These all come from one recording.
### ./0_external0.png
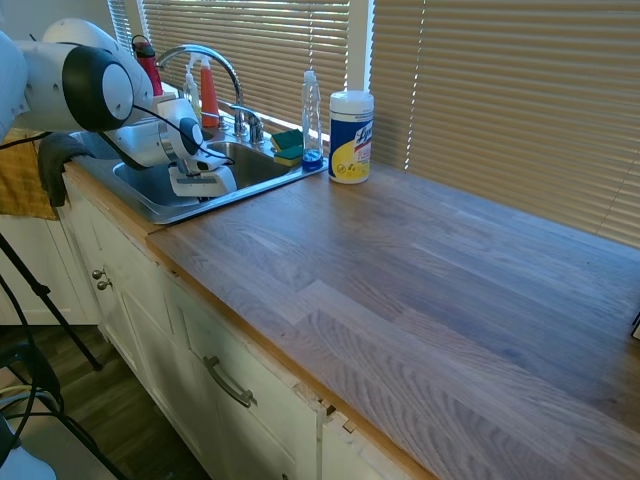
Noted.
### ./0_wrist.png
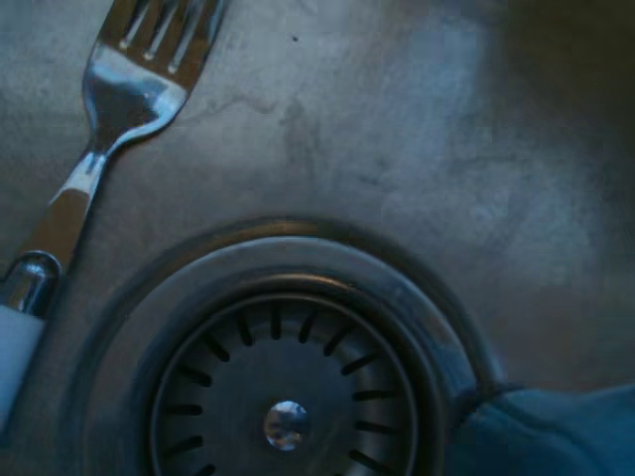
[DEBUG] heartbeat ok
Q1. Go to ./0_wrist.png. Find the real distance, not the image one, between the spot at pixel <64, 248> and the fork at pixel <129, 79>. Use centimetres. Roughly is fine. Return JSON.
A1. {"estimate_cm": 6}

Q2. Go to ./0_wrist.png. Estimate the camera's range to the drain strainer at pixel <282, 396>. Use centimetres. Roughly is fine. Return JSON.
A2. {"estimate_cm": 19}

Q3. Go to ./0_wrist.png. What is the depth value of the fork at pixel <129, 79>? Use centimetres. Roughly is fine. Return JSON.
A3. {"estimate_cm": 19}

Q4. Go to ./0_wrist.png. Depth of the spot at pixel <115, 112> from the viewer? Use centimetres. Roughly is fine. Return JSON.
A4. {"estimate_cm": 19}

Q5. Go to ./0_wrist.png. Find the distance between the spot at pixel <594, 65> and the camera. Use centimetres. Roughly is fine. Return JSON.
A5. {"estimate_cm": 21}

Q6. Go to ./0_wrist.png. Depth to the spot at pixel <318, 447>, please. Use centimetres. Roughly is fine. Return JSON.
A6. {"estimate_cm": 19}

